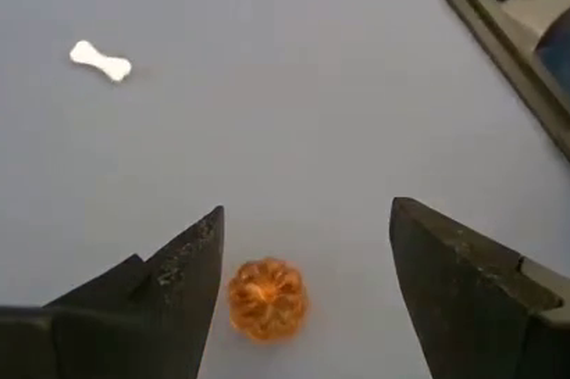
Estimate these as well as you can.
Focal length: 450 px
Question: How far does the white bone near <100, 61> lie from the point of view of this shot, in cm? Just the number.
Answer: 17.9

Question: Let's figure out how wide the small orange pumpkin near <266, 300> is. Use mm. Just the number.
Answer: 22

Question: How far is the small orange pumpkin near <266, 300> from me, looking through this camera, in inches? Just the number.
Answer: 4.8

